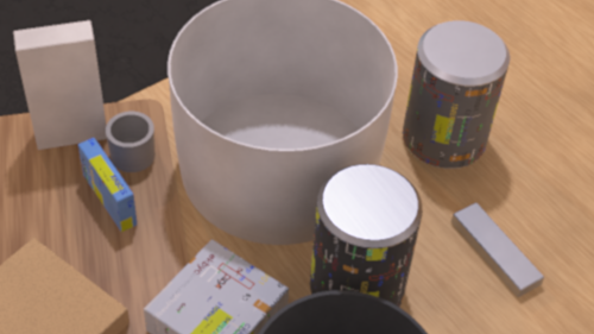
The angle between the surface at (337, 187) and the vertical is 90°.
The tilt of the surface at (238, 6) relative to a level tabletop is 90°.
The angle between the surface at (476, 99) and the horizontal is 90°.
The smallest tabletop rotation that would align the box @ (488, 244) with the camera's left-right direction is 58°.
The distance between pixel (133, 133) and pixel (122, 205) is 10 cm.
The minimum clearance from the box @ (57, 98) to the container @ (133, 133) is 1 cm.
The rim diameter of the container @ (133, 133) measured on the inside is 3 cm.
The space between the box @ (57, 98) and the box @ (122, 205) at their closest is 3 cm.
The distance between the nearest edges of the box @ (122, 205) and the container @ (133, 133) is 1 cm.
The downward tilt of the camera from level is 50°.
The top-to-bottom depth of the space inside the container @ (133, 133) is 3 cm.
